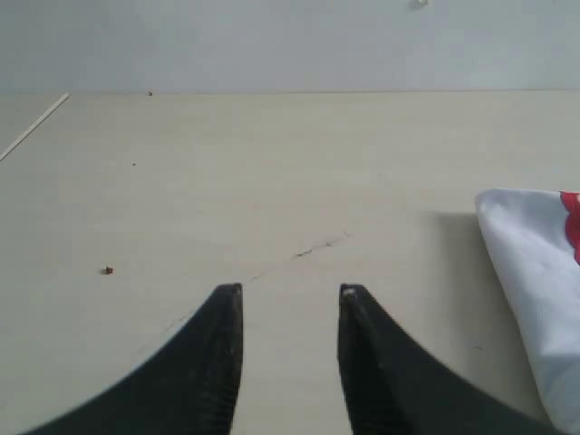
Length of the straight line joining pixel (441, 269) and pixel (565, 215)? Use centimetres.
Roughly 11.0 centimeters.

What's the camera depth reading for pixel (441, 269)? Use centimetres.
Roughly 36.5 centimeters.

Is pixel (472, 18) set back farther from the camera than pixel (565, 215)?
Yes.

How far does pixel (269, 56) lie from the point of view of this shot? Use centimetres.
Roughly 64.3 centimeters.

